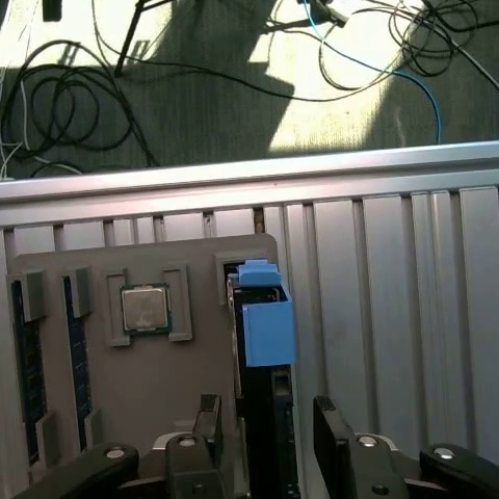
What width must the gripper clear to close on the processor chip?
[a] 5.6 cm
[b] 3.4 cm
b
